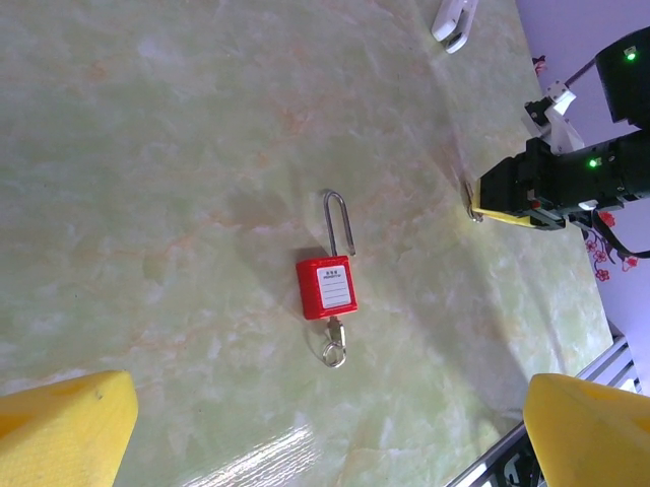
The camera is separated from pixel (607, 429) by 68 millimeters.
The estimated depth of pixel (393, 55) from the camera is 443 millimeters.
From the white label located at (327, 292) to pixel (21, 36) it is 252 millimeters.
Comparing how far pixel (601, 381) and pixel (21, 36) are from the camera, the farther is pixel (601, 381).
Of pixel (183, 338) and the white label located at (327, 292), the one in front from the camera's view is pixel (183, 338).
